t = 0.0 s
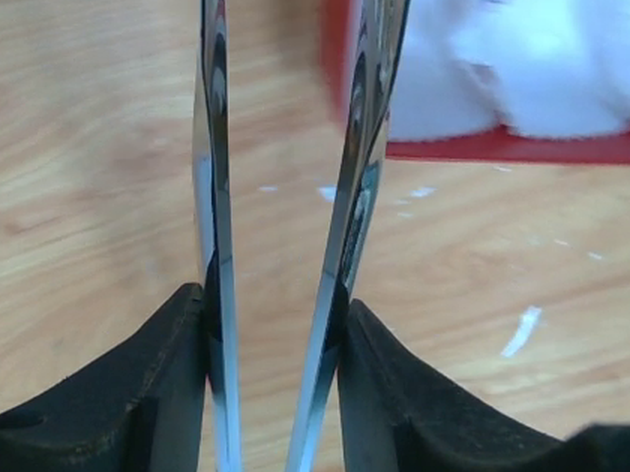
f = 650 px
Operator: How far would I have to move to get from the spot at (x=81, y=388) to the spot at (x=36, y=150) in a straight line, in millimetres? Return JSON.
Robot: {"answer_mm": 210}
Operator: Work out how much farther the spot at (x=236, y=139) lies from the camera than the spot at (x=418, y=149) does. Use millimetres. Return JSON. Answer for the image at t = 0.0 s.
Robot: {"answer_mm": 43}
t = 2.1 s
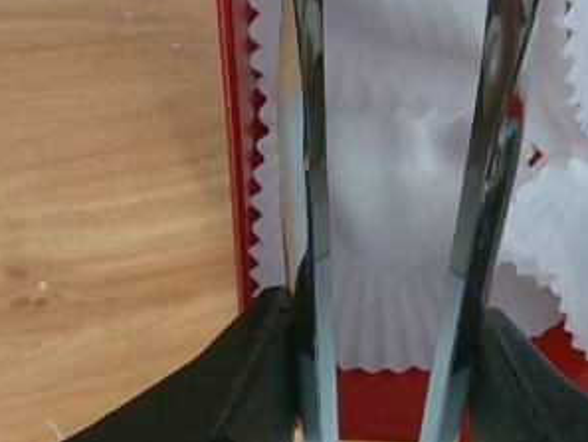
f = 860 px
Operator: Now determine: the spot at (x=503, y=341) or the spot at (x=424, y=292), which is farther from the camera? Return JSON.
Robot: {"answer": "spot at (x=424, y=292)"}
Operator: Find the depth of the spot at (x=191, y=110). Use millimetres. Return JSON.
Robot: {"answer_mm": 198}
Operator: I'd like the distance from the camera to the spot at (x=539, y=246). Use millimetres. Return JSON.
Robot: {"answer_mm": 174}
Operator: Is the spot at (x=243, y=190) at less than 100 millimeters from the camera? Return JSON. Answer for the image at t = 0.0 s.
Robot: {"answer": false}
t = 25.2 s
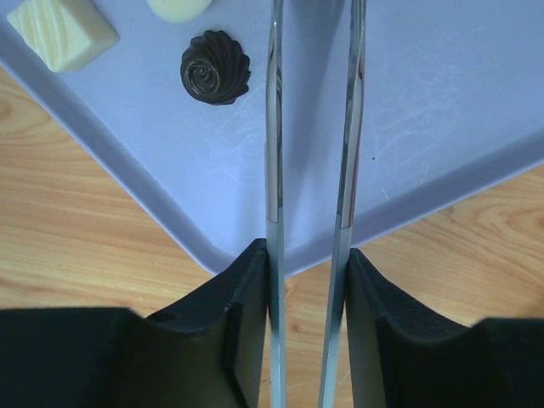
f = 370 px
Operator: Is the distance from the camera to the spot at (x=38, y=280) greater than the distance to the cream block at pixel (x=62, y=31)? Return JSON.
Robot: {"answer": true}
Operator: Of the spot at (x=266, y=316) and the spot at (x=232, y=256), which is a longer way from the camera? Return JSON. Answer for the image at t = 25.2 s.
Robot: {"answer": "spot at (x=232, y=256)"}
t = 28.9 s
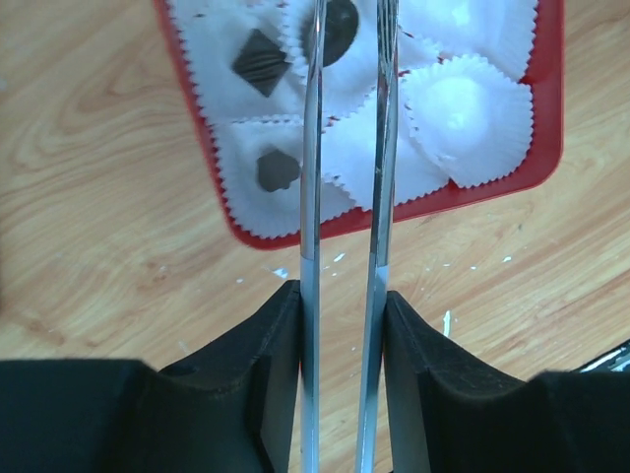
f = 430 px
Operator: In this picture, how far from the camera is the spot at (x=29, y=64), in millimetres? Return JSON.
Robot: {"answer_mm": 241}
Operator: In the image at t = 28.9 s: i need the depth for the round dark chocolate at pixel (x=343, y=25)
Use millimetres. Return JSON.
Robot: {"answer_mm": 222}
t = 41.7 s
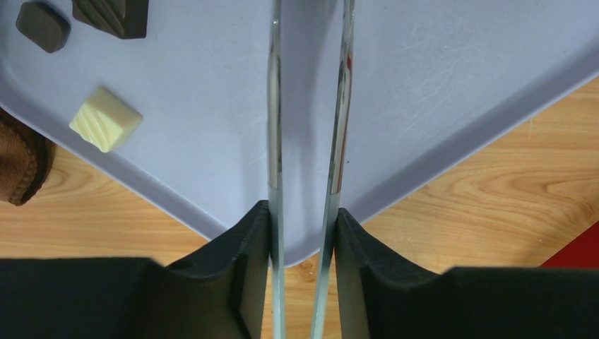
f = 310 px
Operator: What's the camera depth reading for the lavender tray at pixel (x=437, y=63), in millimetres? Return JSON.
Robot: {"answer_mm": 144}
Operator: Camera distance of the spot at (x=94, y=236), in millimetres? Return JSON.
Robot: {"answer_mm": 242}
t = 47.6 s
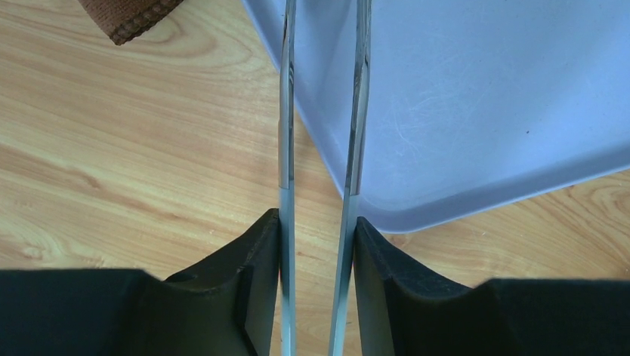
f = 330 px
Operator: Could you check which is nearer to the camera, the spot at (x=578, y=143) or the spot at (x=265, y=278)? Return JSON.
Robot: {"answer": "spot at (x=265, y=278)"}
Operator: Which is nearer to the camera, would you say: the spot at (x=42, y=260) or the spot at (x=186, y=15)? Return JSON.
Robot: {"answer": "spot at (x=186, y=15)"}
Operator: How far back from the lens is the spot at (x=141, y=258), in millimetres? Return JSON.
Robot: {"answer_mm": 252}
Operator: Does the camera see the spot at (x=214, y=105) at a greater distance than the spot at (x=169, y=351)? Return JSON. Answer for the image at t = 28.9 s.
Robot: {"answer": false}
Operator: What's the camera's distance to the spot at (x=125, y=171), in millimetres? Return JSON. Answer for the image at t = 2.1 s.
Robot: {"answer_mm": 211}
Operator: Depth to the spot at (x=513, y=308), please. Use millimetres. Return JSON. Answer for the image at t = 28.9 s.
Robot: {"answer_mm": 322}
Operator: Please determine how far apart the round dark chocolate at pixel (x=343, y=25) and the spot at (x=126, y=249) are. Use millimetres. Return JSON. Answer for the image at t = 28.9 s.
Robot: {"answer_mm": 193}
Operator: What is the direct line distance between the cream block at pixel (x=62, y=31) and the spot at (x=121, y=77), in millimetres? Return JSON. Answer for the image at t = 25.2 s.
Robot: {"answer_mm": 27}
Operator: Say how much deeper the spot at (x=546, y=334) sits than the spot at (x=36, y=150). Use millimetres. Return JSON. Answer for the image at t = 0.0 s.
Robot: {"answer_mm": 91}
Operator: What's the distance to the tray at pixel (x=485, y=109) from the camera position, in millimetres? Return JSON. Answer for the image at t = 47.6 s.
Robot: {"answer_mm": 171}
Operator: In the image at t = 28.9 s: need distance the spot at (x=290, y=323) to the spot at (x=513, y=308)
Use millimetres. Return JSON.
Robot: {"answer_mm": 271}
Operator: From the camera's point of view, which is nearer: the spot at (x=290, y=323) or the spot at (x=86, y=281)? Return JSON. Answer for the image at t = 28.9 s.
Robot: {"answer": "spot at (x=290, y=323)"}
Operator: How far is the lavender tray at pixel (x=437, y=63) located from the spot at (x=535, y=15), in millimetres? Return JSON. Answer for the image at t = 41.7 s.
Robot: {"answer_mm": 42}
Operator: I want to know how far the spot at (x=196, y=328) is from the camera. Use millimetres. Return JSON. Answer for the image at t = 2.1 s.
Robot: {"answer_mm": 245}
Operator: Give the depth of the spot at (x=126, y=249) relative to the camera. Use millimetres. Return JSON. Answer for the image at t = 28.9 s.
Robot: {"answer_mm": 285}
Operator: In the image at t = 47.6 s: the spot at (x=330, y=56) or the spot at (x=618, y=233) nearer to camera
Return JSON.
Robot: {"answer": "spot at (x=330, y=56)"}
